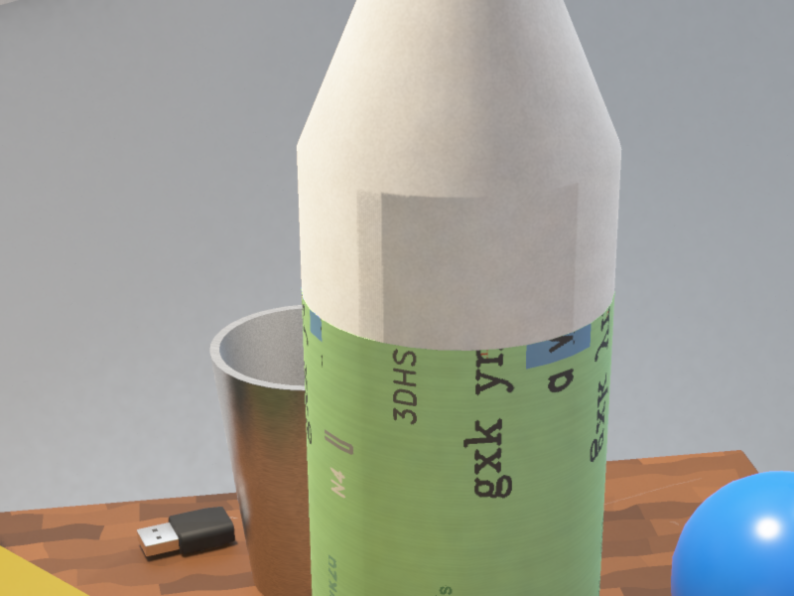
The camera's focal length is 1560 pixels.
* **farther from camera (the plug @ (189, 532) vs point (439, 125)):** the plug @ (189, 532)
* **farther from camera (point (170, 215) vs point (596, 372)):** point (170, 215)
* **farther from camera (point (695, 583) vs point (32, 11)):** point (32, 11)
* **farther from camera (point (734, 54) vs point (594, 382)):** point (734, 54)
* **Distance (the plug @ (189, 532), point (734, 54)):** 3.393 m
